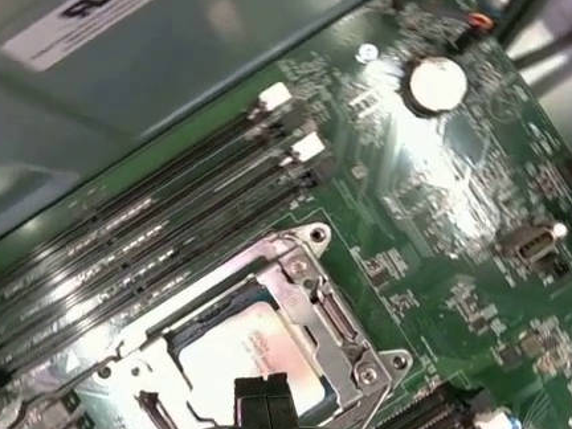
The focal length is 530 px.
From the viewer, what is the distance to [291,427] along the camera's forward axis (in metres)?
0.124

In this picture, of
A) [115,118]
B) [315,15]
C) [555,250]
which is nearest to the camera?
[115,118]

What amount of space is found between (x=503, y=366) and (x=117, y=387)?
143 mm

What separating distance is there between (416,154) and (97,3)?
0.471ft

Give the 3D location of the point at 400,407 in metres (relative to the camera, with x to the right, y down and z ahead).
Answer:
(0.042, 0.071, 0.201)

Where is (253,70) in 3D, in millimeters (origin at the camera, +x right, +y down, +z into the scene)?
(-12, -52, 190)

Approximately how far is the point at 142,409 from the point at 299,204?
0.309 feet

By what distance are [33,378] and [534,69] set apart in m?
0.230

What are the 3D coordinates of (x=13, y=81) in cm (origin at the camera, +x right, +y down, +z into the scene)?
(-4.7, -2.3, 8.6)

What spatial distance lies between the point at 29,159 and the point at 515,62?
18.5cm

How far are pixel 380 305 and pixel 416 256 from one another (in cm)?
2.2

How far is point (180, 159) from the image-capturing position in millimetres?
189

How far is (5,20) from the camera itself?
0.067 meters

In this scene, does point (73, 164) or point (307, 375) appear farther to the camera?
point (307, 375)

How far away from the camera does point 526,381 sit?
0.206 metres

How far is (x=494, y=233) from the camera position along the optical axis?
0.203 m

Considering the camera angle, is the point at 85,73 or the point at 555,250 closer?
the point at 85,73

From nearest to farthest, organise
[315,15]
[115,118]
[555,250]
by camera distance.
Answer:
1. [115,118]
2. [315,15]
3. [555,250]

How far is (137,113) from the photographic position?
0.153m

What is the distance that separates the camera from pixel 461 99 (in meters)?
0.200

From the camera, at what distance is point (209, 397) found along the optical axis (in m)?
0.188

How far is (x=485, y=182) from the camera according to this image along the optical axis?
20.2 centimetres

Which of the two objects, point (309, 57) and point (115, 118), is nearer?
point (115, 118)
